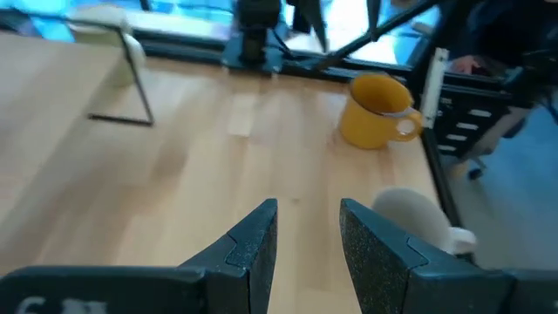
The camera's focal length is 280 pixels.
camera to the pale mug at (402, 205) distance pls 38 cm
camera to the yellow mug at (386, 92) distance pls 51 cm
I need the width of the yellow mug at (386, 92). 12 cm
